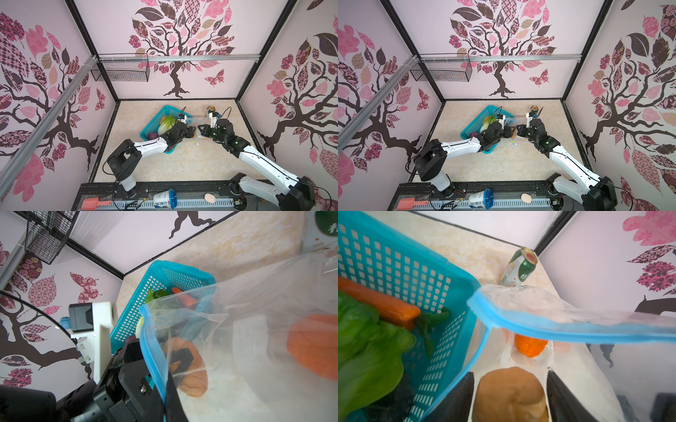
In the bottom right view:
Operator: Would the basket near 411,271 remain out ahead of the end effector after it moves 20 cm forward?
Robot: Nope
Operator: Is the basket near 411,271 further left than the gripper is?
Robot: Yep
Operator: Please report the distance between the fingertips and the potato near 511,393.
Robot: 1.3 cm
